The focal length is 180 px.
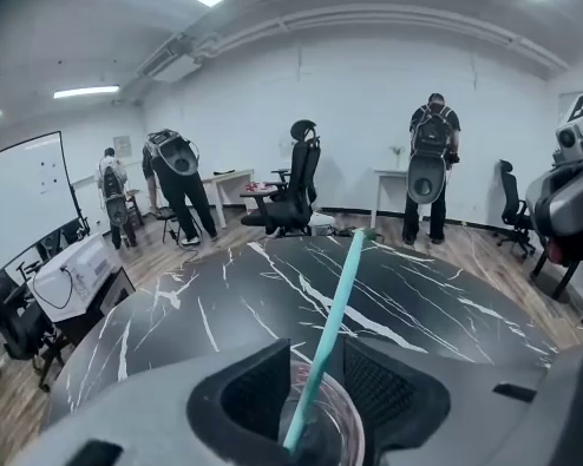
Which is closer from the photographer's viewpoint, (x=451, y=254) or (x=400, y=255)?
(x=400, y=255)

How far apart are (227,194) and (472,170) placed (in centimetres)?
432.9

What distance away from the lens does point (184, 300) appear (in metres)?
0.28

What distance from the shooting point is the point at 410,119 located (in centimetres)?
191.4

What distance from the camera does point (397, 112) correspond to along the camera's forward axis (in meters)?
1.96

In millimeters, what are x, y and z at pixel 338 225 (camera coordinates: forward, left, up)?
(2382, -634, 104)

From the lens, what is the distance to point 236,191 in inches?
139.41

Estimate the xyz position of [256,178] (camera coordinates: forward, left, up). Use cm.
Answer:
(320.0, 63.4, 98.2)

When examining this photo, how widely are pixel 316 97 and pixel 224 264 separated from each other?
2.86 metres

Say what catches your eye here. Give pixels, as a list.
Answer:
- teal straw [334,315]
- clear plastic cup [333,447]

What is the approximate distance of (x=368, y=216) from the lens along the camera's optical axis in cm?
261.6

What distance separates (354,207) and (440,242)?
1.40m

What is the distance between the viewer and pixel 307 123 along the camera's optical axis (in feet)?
4.06

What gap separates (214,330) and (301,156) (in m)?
1.25

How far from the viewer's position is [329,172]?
2668mm

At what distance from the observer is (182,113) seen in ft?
10.76

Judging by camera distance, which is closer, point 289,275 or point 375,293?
point 375,293

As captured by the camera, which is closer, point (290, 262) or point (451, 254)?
point (290, 262)
